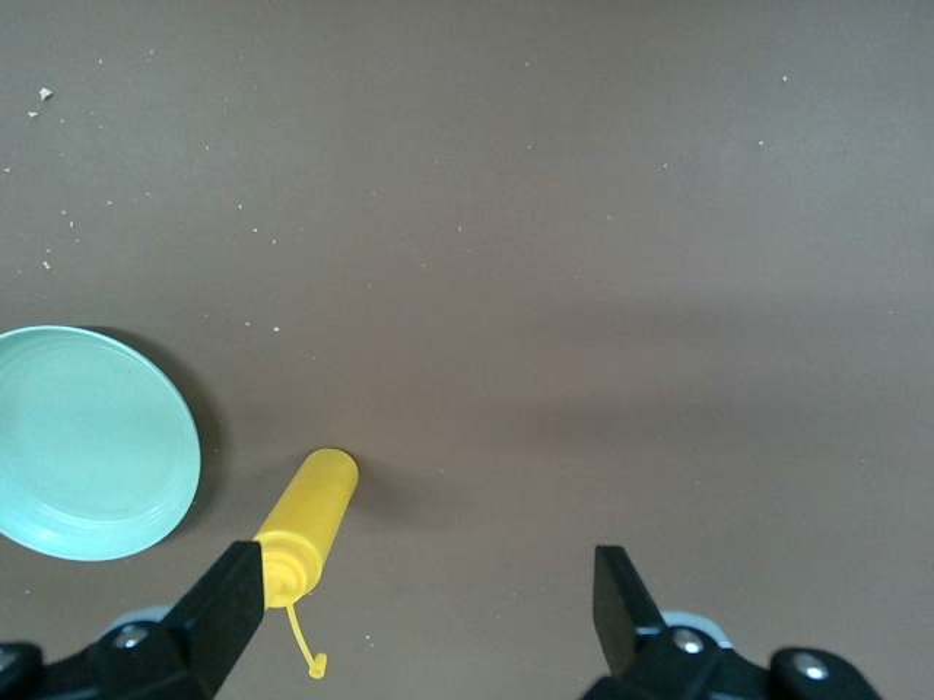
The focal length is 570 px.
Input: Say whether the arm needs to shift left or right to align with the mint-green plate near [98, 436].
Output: Left.
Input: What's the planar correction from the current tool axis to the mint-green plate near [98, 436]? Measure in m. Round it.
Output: 0.29 m to the left, 0.04 m down.
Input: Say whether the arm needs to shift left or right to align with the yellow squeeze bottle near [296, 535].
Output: Left.
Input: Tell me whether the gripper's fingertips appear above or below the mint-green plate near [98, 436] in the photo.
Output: Below.
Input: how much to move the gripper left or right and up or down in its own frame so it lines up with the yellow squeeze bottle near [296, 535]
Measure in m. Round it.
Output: 0.09 m to the left, 0.07 m down.
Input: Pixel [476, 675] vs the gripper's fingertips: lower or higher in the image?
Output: Lower.
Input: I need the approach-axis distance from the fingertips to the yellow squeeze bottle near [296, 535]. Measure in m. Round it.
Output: About 0.18 m.
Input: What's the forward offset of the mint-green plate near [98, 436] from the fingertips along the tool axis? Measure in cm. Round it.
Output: About 29 cm.
